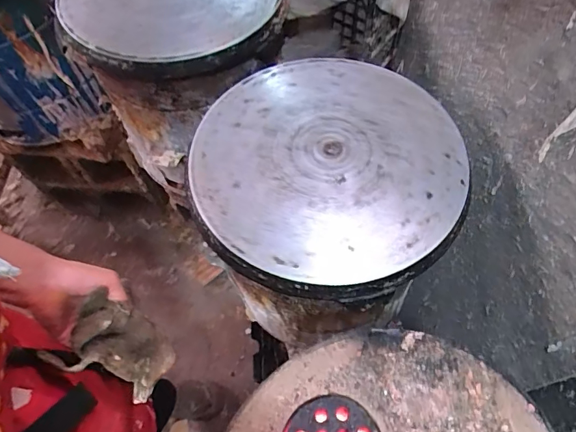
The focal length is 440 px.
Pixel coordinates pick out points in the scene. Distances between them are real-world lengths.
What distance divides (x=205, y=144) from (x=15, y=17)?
23.58 inches

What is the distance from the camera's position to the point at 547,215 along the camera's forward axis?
56.1cm

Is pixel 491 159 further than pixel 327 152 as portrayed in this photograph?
Yes

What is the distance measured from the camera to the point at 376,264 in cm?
53.1

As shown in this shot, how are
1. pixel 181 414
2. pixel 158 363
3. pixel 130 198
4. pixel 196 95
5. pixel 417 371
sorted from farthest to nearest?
pixel 130 198 → pixel 181 414 → pixel 196 95 → pixel 158 363 → pixel 417 371

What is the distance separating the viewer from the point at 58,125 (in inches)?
44.91

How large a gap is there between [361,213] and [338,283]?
98mm

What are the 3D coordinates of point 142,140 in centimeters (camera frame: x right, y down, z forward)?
(-29.7, -15.5, 93.9)

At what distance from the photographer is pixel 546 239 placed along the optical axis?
564 mm

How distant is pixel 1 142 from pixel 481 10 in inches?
47.55

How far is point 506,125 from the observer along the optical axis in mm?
637

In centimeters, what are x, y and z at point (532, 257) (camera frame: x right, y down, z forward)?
(34.5, 5.8, 60.0)

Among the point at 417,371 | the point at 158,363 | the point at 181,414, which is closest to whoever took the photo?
the point at 417,371

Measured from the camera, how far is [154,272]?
5.113ft

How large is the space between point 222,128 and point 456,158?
12.96 inches

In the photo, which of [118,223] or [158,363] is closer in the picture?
[158,363]

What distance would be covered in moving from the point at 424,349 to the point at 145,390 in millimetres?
349

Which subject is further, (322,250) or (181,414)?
(181,414)

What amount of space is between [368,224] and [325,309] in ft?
0.487

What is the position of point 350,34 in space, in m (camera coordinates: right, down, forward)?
(0.197, -0.568, 1.389)

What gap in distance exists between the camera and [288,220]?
560mm

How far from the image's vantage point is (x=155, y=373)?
22.80 inches

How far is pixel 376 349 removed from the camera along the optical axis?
48.6cm
